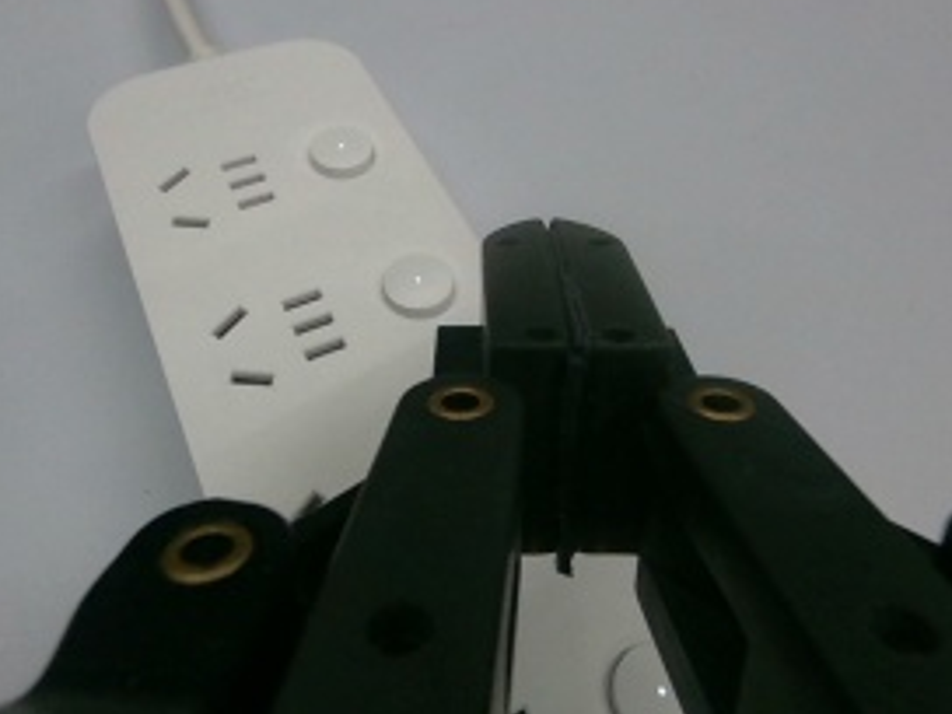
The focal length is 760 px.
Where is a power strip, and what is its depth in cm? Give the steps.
Position in the image: (302, 243)
Edge pixels: (150, 316), (459, 215)
Span in pixels = √((459 - 150)² + (316 - 215)²) = 325 px
Real span ≈ 6.6 cm
Distance from the camera = focal length × real span / span in pixels = 760 × 6.6 / 325 = 15.4 cm
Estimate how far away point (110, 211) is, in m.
0.203
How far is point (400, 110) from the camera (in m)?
0.234
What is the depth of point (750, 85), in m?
0.251
